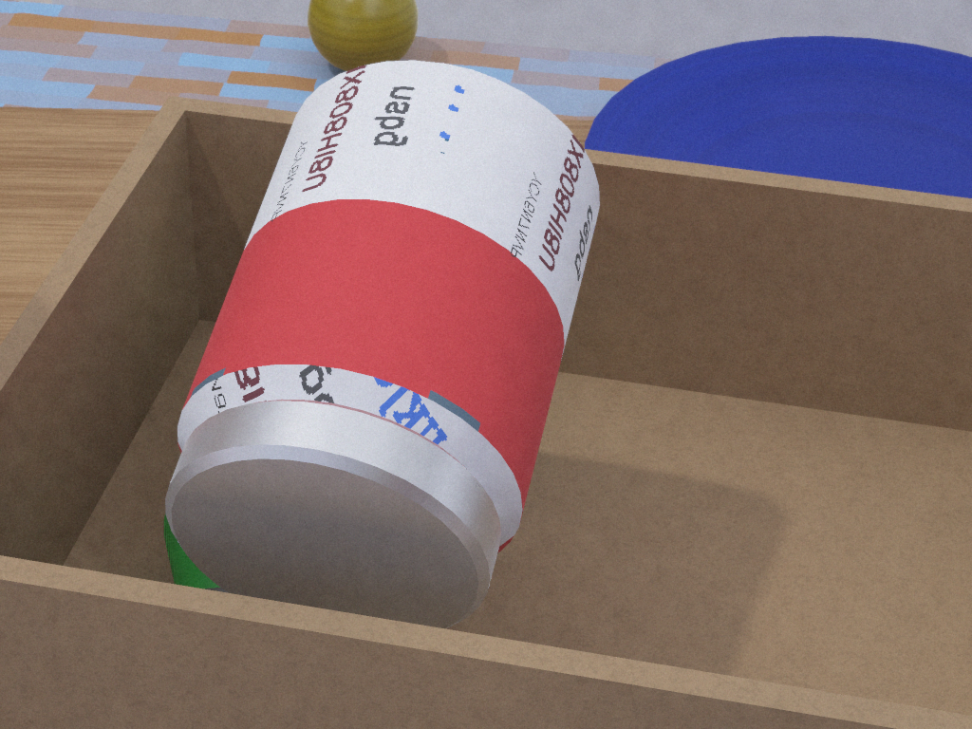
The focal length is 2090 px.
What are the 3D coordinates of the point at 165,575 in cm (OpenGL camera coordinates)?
(-8.2, -5.4, -53.9)

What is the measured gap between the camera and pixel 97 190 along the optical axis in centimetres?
69.3

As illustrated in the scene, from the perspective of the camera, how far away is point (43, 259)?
0.659 metres

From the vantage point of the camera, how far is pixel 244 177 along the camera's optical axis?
59.6 cm

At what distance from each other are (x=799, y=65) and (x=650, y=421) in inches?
8.02

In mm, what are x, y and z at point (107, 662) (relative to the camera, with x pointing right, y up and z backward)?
(-79, -62, -439)

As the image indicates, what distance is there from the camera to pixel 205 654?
0.431 m

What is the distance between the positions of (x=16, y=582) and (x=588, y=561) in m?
0.170

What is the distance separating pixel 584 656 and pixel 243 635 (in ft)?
0.228

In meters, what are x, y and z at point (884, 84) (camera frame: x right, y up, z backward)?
(0.141, 0.099, -0.740)

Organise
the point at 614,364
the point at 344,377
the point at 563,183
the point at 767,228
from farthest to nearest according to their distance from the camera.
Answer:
the point at 614,364 → the point at 767,228 → the point at 563,183 → the point at 344,377

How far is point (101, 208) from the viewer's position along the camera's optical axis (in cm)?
54.5

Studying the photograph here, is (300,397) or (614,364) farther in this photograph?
(614,364)

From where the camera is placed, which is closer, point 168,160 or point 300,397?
point 300,397

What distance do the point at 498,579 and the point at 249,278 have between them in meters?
0.130

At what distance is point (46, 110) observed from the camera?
28.89 inches

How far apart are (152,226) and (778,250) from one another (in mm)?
172

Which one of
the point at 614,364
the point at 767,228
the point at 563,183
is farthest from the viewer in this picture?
the point at 614,364

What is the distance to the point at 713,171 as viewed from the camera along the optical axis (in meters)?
0.568

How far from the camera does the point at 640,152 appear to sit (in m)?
0.696

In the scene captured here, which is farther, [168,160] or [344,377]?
[168,160]

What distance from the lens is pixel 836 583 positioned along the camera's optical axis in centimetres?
54.3

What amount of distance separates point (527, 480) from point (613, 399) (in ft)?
0.532
